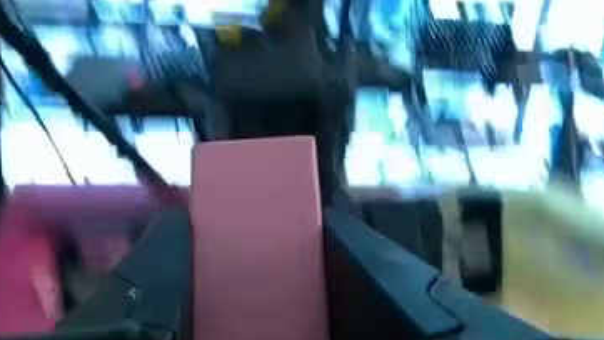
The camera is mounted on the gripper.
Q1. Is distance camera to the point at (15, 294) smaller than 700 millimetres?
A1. yes

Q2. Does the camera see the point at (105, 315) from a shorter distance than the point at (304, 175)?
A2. yes

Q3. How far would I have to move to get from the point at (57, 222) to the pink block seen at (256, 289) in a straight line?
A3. I get 527 millimetres.

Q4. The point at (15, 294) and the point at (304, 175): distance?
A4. It's about 438 millimetres.

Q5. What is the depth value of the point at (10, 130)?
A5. Maybe 521 millimetres.

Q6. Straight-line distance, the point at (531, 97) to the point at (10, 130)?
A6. Roughly 3629 millimetres.

